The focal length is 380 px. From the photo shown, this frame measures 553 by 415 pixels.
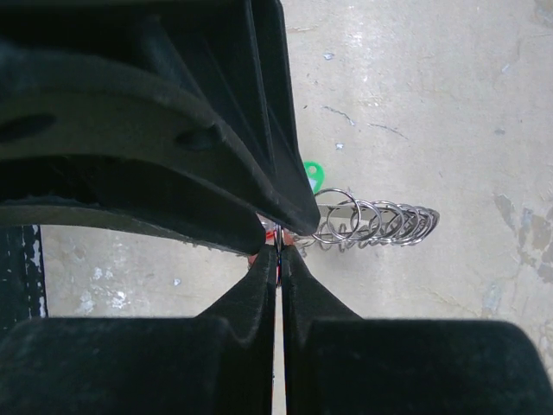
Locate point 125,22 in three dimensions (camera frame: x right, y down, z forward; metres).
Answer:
(-0.024, -0.029, 0.059)

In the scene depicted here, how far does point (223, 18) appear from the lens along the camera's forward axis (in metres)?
0.095

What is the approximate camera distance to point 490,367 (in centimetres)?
3.0

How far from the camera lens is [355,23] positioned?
0.296 m

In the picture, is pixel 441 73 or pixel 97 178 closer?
pixel 97 178

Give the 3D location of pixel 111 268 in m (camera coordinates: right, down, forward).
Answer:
(-0.124, 0.046, 0.284)

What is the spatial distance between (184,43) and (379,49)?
24.8 cm

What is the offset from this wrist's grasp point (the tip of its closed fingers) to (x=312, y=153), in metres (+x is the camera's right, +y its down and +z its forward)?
(0.027, -0.060, 0.146)

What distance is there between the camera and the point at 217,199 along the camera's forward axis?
0.122m

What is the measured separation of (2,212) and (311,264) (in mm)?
242

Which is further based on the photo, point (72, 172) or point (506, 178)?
point (506, 178)

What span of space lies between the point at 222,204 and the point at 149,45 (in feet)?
0.220

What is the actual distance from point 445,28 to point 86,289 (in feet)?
1.144

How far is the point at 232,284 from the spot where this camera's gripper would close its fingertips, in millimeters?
153

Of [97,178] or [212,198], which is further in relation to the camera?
[212,198]

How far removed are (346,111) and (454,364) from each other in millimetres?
283

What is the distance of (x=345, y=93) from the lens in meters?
0.296

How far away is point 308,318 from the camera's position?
76 mm

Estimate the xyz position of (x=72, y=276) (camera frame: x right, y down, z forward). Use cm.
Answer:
(-15.3, 5.2, 28.2)

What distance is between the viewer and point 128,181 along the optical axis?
0.094m

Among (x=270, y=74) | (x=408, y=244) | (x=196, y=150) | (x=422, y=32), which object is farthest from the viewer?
(x=422, y=32)

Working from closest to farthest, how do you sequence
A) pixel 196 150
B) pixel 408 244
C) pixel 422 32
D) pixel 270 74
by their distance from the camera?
pixel 196 150
pixel 270 74
pixel 408 244
pixel 422 32

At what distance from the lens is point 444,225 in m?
0.306

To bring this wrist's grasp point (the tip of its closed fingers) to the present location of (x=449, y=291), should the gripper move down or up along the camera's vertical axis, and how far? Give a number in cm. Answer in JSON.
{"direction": "down", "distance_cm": 5.3}

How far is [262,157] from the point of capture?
10.7 centimetres

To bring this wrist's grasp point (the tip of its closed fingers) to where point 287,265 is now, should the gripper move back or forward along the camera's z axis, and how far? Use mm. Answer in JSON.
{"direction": "back", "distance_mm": 33}

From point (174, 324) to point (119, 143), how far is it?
4.0cm
